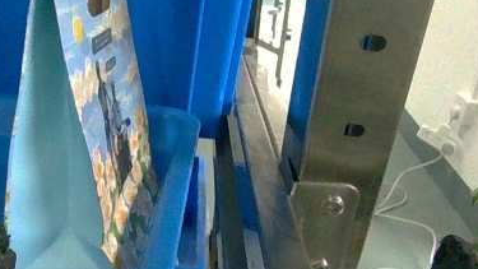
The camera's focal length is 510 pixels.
Report the distance the steel post near [386, 1] lies ahead of the fingertips along the gripper's heading. (Unit: cm) Return JSON.

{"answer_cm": 16.3}

From the jaws, how far left or right is the steel post near [386, 1] (cm)? Return JSON. Count right as positive.

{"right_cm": 8.7}

